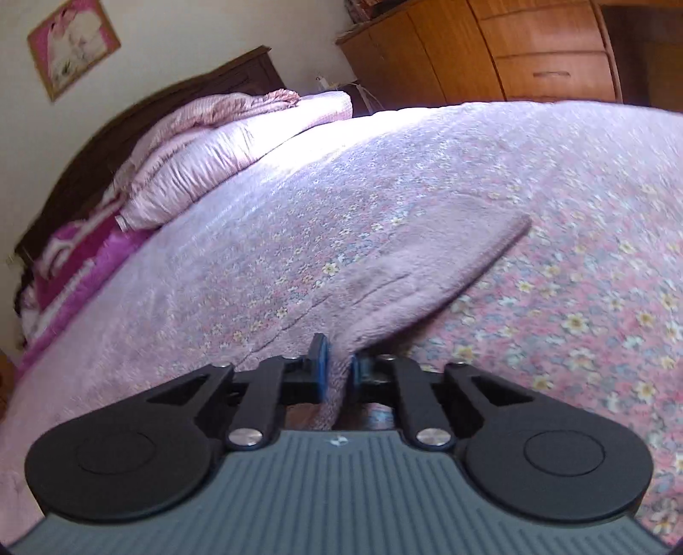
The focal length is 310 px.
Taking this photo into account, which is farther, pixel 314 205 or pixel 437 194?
pixel 314 205

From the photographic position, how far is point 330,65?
6.054ft

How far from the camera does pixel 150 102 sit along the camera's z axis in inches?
57.74

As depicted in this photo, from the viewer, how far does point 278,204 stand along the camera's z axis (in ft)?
1.43

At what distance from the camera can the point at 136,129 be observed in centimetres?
148.8

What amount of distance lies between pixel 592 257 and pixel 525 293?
1.71 inches

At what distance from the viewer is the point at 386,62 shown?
5.083ft

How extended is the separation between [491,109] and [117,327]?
2.080 ft

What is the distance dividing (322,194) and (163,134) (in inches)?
39.59

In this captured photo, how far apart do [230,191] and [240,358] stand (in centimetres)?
66.4

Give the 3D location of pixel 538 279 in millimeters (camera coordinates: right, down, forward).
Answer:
(95, 6, 133)

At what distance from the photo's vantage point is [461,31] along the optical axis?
3.226ft

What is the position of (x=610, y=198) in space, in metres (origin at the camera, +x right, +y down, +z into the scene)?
(0.167, -0.042, 0.141)

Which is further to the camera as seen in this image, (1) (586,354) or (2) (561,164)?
(2) (561,164)

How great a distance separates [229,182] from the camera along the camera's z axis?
94.1 centimetres

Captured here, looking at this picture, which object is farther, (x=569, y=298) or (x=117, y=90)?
(x=117, y=90)

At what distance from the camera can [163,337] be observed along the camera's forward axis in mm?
277
